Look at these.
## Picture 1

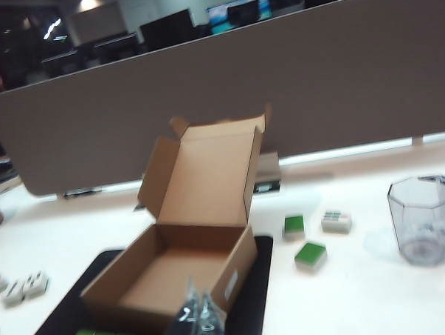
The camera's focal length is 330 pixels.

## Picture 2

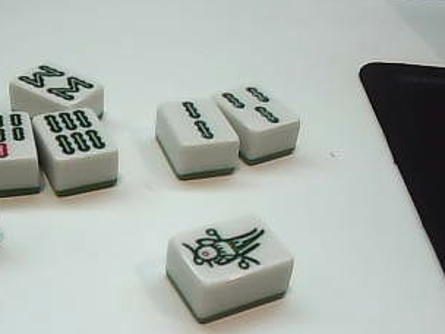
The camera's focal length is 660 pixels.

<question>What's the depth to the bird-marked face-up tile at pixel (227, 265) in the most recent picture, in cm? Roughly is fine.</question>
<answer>26 cm.</answer>
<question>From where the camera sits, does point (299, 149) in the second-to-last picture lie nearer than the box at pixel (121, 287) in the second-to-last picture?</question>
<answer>no</answer>
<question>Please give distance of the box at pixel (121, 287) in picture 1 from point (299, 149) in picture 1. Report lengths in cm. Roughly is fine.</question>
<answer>50 cm or so.</answer>
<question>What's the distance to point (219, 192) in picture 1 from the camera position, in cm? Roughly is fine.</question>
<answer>Maybe 58 cm.</answer>
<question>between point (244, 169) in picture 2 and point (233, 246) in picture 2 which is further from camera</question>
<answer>Point (244, 169) in picture 2 is the farther one.</answer>
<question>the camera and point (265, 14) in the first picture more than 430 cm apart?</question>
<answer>no</answer>
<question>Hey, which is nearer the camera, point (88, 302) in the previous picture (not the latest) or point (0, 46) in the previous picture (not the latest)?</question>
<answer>Point (88, 302) in the previous picture (not the latest) is in front.</answer>
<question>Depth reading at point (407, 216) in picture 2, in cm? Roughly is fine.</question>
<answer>Roughly 34 cm.</answer>
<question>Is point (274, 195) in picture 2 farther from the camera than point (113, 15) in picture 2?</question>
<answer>no</answer>
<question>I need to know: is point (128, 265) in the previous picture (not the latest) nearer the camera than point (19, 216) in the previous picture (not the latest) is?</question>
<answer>yes</answer>
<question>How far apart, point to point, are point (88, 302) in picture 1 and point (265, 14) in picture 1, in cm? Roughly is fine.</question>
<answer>My estimate is 342 cm.</answer>
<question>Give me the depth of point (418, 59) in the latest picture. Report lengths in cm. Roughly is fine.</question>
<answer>49 cm from the camera.</answer>
